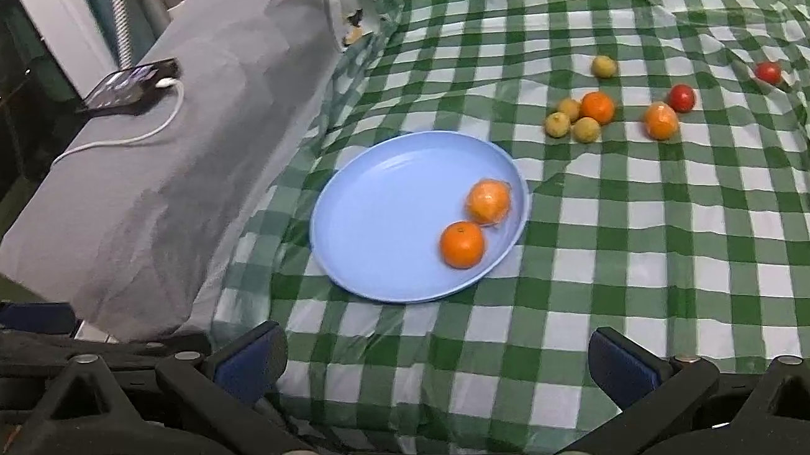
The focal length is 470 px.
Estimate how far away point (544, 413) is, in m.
0.301
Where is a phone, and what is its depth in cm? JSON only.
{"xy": [130, 90], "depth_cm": 40.1}
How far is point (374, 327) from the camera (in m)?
0.370
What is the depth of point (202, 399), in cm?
6.9
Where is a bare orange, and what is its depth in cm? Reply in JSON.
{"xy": [489, 202], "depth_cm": 39.4}
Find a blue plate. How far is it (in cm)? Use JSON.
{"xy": [405, 188], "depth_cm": 45.5}
